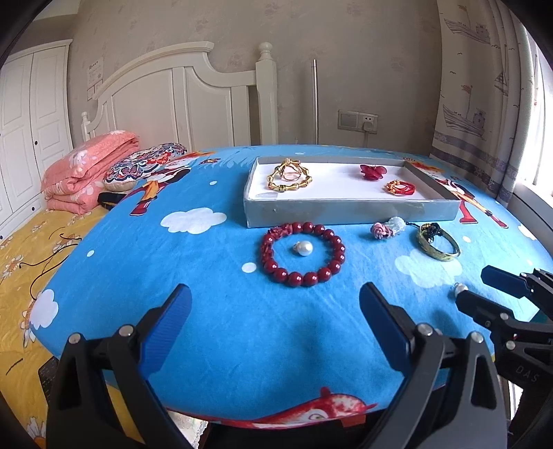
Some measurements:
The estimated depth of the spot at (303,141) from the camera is 34.5 inches.
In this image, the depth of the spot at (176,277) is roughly 6.6 inches.
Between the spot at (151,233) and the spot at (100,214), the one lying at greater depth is the spot at (100,214).
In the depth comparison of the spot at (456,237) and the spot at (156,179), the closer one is the spot at (456,237).
